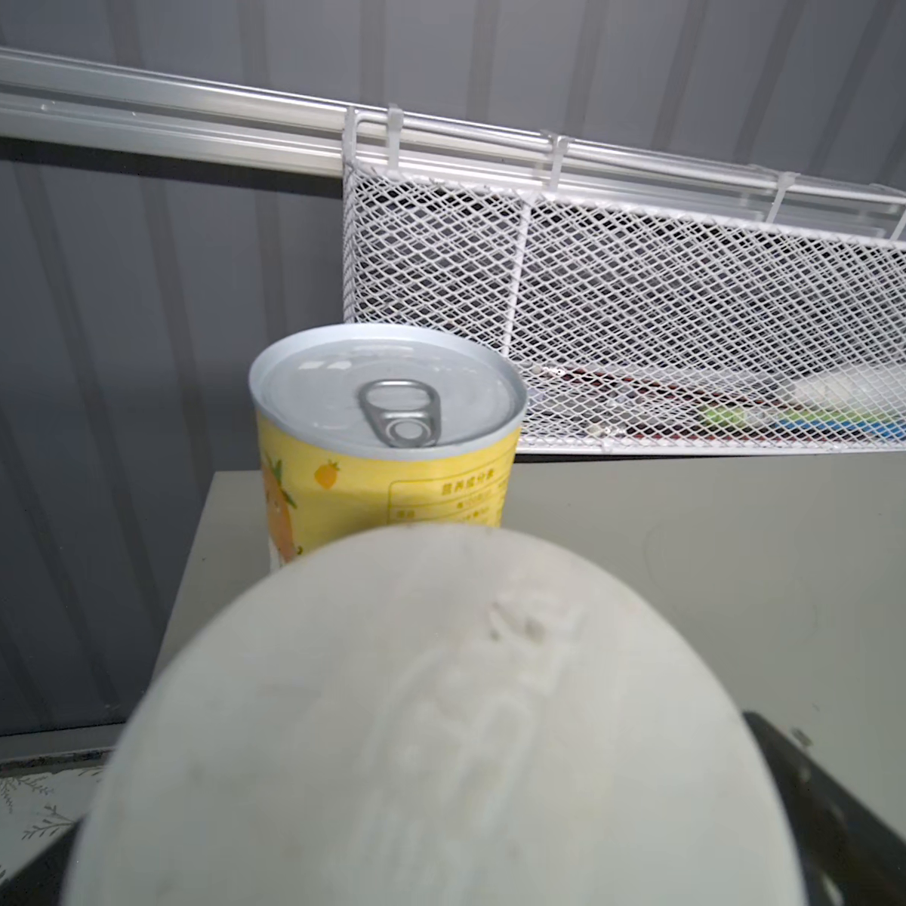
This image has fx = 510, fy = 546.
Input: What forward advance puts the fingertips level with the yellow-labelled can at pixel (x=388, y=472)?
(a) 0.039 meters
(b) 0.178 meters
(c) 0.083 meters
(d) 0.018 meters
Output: a
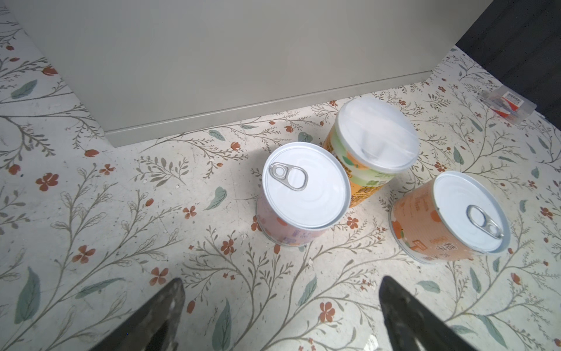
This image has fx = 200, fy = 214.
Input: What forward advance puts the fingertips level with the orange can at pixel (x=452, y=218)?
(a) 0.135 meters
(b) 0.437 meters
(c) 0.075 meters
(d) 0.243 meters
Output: c
